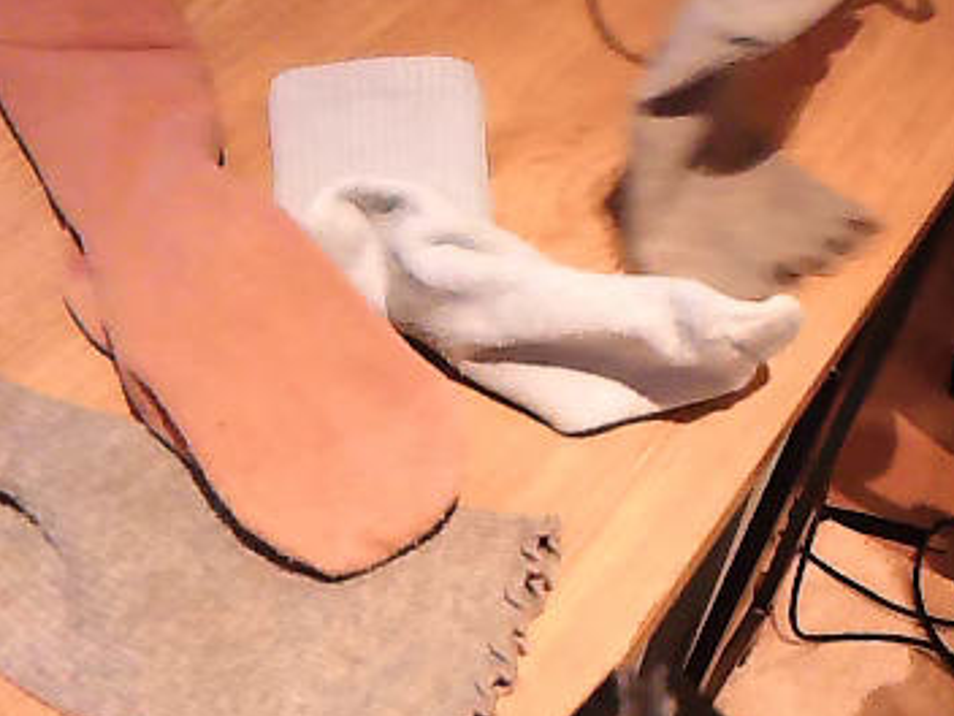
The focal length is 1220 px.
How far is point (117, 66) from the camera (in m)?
0.400
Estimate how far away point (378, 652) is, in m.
0.288
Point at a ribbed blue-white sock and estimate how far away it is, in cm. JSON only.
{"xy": [505, 294], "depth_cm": 32.9}
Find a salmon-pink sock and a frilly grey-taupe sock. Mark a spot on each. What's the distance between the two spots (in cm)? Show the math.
Salmon-pink sock: pixel (234, 318), depth: about 31.7 cm
Frilly grey-taupe sock: pixel (126, 562), depth: about 28.9 cm
Difference in the image plane: about 6.2 cm
Depth difference = 31.7 - 28.9 = 2.8 cm
Straight-line distance = sqrt(difference in the image plane^2 + depth difference^2) = sqrt(6.2^2 + 2.8^2) = 6.8 cm
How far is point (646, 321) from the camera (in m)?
0.320
